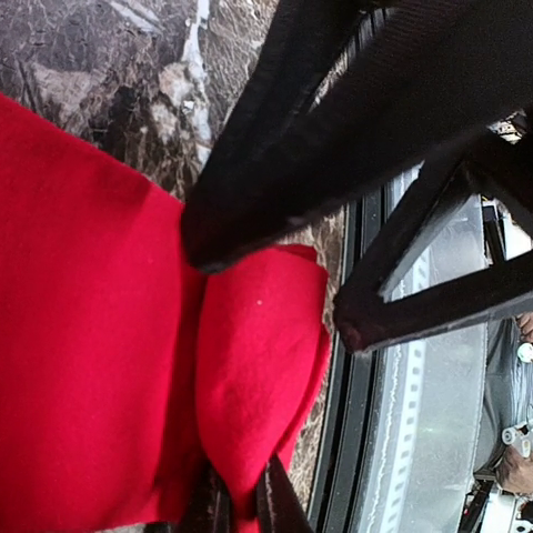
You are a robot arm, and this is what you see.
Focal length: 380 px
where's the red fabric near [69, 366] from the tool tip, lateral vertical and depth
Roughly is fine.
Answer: 34mm left / 39mm up / 7mm back
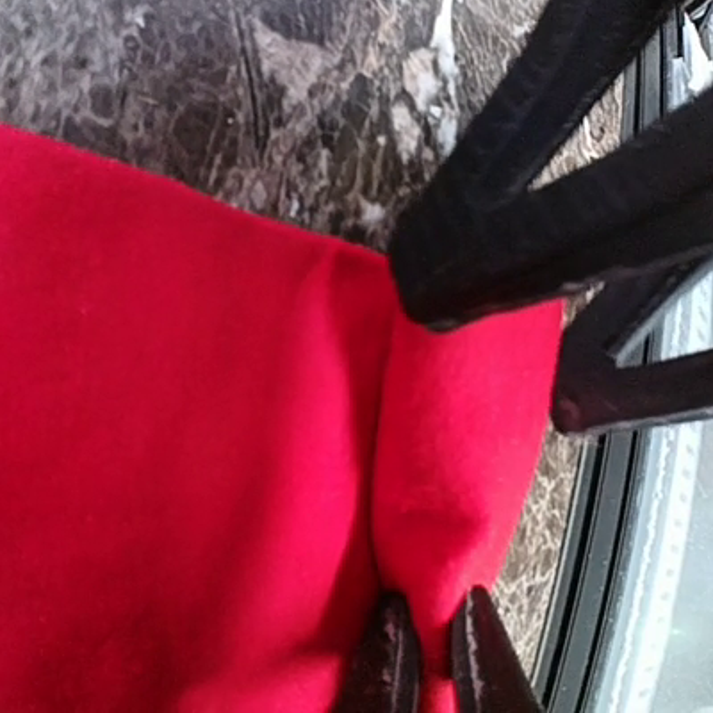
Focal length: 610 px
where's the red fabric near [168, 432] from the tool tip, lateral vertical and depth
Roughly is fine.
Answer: 33mm left / 40mm up / 6mm back
